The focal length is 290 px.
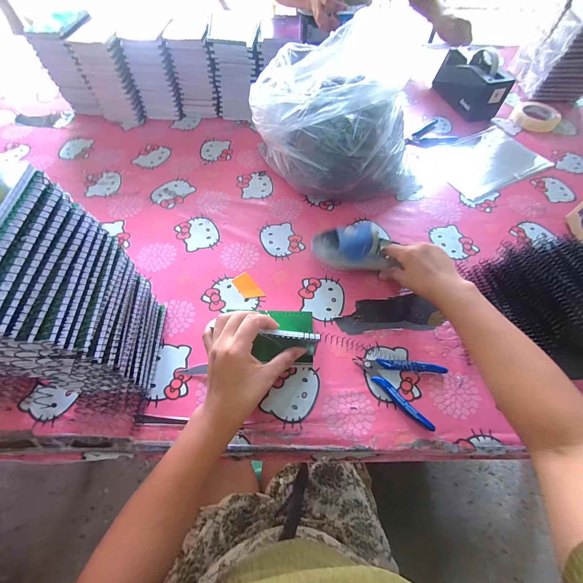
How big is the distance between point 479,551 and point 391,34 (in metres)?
1.772

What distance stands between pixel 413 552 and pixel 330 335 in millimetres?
1111

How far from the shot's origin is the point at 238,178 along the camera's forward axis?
616 mm

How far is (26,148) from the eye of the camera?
658 mm

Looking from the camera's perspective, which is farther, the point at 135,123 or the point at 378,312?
the point at 135,123

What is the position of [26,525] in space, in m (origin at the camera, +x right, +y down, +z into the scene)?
(-0.952, 0.838, 1.026)

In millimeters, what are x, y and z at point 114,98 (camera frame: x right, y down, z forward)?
(-415, -453, 671)

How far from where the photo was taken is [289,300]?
1.531 feet

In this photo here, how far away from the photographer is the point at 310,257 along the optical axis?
50.9cm

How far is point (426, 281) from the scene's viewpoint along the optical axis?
0.390 meters

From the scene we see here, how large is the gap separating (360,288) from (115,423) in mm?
398

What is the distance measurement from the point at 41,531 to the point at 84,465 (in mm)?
223

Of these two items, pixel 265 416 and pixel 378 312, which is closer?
pixel 265 416

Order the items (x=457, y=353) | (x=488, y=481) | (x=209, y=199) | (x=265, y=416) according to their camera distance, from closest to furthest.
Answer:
1. (x=265, y=416)
2. (x=457, y=353)
3. (x=209, y=199)
4. (x=488, y=481)

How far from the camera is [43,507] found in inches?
41.58

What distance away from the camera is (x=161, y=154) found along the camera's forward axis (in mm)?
653

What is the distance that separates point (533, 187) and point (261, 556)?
816mm

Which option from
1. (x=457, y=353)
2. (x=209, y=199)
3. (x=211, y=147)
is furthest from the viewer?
(x=211, y=147)

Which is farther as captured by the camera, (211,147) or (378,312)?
(211,147)

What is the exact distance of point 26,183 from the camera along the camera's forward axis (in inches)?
8.72

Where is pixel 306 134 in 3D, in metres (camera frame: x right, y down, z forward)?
(0.025, -0.266, 0.485)

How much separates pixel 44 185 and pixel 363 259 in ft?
1.244

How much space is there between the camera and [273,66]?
1.678 ft
